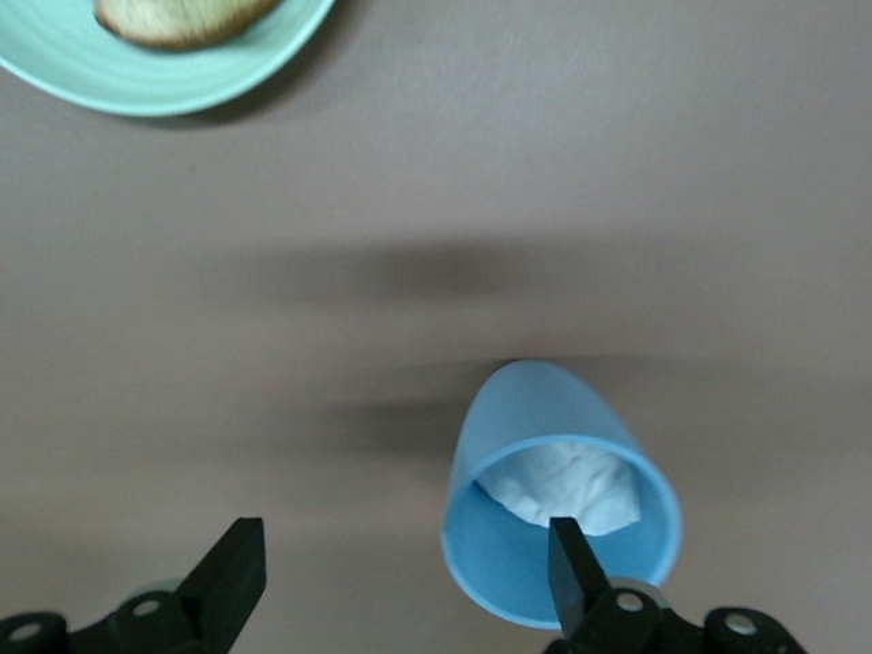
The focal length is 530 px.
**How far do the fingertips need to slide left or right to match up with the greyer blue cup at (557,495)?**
Around 2.4 inches to the right.

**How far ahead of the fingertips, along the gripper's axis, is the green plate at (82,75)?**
2.8 inches along the approach axis.

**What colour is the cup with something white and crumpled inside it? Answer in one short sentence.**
The cup is blue.

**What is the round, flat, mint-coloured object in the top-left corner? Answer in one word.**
Plate

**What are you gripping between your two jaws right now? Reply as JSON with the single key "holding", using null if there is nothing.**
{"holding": null}

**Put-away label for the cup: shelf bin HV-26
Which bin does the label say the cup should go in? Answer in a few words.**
Shelf bin HV-26

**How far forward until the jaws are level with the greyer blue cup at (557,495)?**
Looks like 2.6 inches.

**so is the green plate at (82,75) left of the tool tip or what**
yes

